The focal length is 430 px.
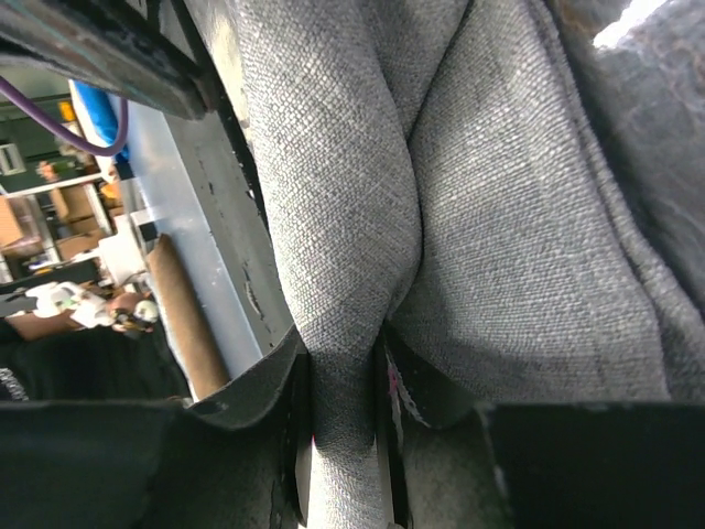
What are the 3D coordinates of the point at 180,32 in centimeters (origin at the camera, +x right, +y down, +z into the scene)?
(-9.6, -13.2, 24.1)

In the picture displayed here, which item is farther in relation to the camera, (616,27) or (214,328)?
(214,328)

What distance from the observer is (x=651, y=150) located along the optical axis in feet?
0.210

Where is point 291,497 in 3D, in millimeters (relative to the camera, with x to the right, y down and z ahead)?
(-12, 48, 89)

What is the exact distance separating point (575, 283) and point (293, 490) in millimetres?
72

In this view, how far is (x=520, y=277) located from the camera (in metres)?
0.094

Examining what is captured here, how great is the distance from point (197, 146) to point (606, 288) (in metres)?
0.267

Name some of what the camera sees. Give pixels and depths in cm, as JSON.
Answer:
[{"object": "napkin", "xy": [496, 220], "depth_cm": 9.4}]

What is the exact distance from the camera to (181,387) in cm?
92.7

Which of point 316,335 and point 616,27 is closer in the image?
point 616,27

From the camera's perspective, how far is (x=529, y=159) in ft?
0.270

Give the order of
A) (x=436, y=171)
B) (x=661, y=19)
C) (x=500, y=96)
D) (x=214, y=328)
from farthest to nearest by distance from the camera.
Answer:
(x=214, y=328), (x=436, y=171), (x=500, y=96), (x=661, y=19)

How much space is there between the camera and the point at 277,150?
9.6 centimetres

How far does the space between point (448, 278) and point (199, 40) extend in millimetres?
206

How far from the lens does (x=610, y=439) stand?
33mm

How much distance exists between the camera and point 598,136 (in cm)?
7.0

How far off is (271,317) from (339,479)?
0.528ft

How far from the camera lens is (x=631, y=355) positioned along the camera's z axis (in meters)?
0.078
